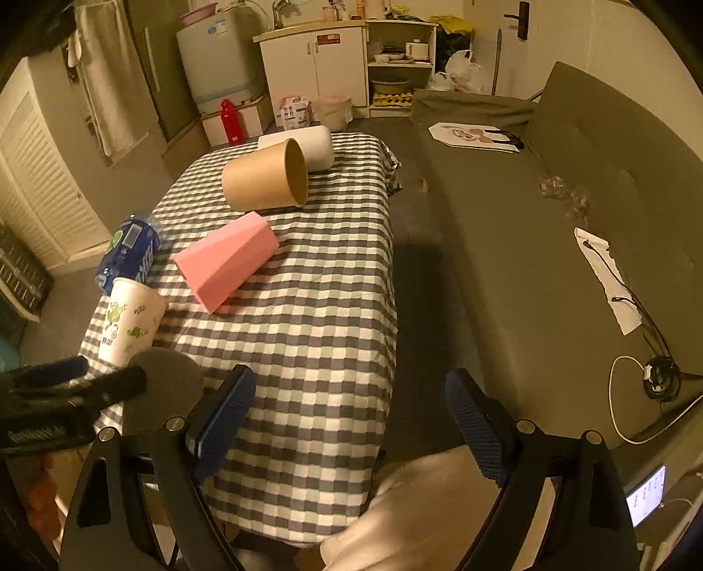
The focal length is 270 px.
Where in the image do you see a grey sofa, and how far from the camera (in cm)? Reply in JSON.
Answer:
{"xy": [549, 229], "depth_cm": 56.0}

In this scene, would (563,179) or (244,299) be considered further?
(563,179)

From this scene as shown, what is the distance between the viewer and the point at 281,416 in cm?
18.7

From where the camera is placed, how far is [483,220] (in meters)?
0.59

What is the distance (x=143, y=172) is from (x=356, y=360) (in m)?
1.62

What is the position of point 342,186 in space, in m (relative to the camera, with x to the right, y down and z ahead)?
(-0.013, -0.145, 0.343)

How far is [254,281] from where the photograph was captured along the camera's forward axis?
0.26 meters

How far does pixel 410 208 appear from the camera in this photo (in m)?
1.11

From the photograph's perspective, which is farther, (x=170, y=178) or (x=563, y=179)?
(x=170, y=178)

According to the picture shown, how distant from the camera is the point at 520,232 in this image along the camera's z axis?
1.833 feet

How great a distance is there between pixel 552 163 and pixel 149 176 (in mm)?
1924

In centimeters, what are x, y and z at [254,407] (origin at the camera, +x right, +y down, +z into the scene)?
(-7.7, 8.8, 19.1)

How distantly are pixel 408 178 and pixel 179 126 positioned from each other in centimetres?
159.7

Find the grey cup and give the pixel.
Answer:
(165,391)

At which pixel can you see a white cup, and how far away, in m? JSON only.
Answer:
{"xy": [303, 145], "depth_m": 0.320}

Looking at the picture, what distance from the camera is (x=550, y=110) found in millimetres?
632

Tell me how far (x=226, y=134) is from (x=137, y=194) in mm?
852

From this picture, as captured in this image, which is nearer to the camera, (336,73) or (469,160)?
(469,160)

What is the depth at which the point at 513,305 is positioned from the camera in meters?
0.46

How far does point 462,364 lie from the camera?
72.3 cm
